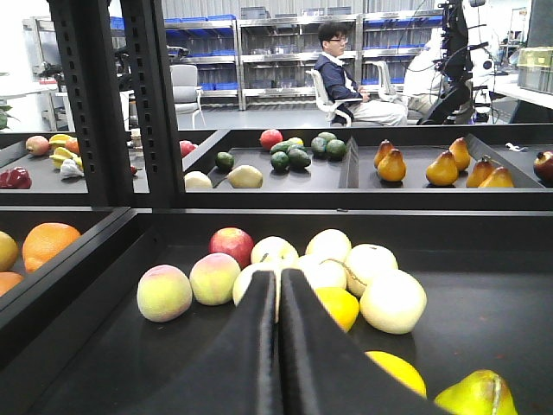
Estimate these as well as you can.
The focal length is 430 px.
Determine whether pixel x=483, y=43 or pixel x=401, y=235 is closer to the camera. Answer in JSON.
Answer: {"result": "pixel x=401, y=235"}
What depth would a depth sensor at the camera report for pixel x=158, y=142? Give it in inches. Answer in JSON.
Answer: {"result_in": 32.1}
between pixel x=139, y=224 and pixel x=46, y=175 which is further from camera
Answer in JSON.
Answer: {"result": "pixel x=46, y=175"}
From where the camera stands, is pixel x=151, y=102 or pixel x=361, y=393 closer? Answer in JSON.
Answer: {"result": "pixel x=361, y=393"}
